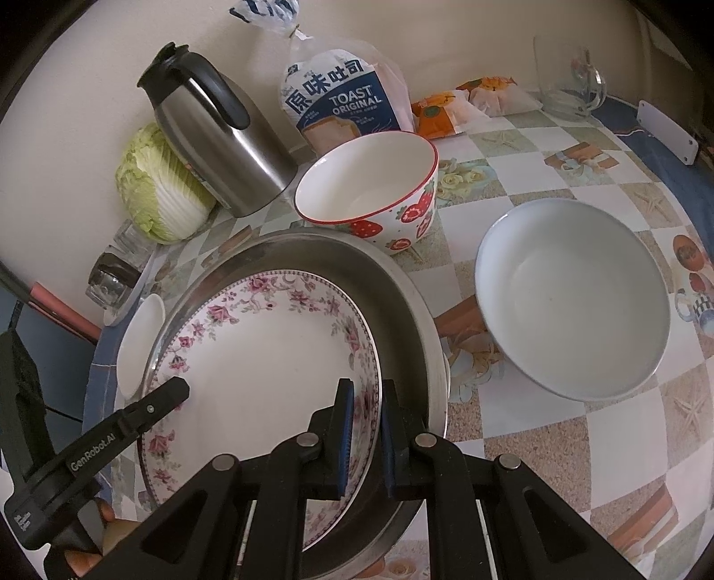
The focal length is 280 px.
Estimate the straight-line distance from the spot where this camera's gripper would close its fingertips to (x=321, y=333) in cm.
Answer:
4.2

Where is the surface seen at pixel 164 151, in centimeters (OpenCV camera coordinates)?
(-28.3, -23.4, 26.4)

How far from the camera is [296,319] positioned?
0.163 meters

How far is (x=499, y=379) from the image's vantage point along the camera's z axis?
0.146m

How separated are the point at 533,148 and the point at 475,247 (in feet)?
0.542

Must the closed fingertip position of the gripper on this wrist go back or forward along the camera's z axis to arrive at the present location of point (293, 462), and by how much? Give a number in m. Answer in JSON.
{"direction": "back", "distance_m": 0.065}

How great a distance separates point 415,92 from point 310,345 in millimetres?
418

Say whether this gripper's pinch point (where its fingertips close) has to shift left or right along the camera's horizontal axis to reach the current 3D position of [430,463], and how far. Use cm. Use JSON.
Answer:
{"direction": "right", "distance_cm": 1.8}

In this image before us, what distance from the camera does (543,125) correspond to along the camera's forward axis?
22.4 cm

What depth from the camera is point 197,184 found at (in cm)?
33.5

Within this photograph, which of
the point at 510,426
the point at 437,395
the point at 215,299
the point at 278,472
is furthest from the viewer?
the point at 215,299

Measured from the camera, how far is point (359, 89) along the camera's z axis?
0.685 ft

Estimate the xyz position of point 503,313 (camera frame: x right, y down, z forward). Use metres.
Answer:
(0.072, 0.000, 0.125)

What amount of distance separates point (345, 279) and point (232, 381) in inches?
4.19

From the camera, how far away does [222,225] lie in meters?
0.368

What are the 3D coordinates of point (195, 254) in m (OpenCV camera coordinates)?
(-0.258, -0.092, 0.361)

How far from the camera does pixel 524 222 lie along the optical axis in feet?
0.425

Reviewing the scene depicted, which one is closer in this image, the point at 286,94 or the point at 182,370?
the point at 182,370

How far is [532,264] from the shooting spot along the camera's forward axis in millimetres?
137

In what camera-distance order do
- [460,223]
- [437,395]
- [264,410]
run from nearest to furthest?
[437,395]
[264,410]
[460,223]

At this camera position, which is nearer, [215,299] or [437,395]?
[437,395]

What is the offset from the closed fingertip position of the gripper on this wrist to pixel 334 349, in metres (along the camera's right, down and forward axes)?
(-0.015, -0.018, 0.016)

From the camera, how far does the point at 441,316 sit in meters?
0.178

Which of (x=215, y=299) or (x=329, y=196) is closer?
(x=215, y=299)

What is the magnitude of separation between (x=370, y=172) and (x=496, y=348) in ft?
0.604

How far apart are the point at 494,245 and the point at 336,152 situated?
0.165 meters

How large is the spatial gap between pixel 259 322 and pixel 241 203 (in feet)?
0.794
